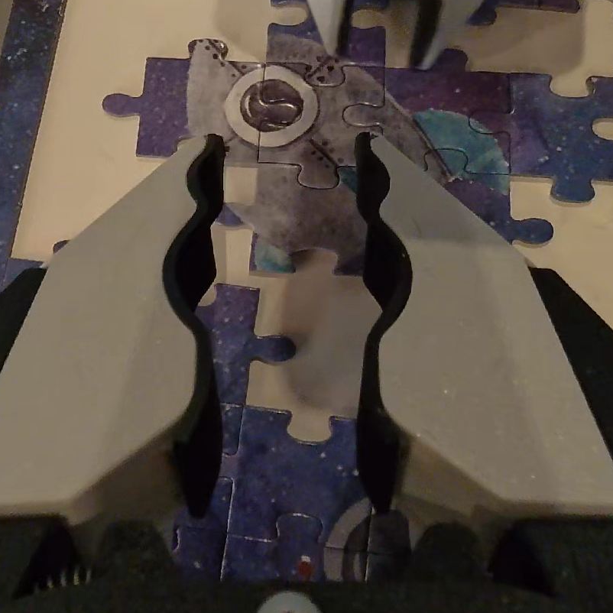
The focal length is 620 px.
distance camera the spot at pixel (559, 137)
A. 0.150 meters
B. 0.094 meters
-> A. 0.150 meters
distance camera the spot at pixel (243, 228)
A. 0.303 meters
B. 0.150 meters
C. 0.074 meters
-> B. 0.150 meters
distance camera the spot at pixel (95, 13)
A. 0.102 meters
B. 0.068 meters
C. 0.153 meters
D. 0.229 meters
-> C. 0.153 meters
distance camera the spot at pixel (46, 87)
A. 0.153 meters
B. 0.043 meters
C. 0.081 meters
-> A. 0.153 meters
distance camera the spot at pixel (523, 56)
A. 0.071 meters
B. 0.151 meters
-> B. 0.151 meters
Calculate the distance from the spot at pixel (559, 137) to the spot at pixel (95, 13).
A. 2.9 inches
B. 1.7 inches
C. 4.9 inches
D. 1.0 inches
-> C. 4.9 inches
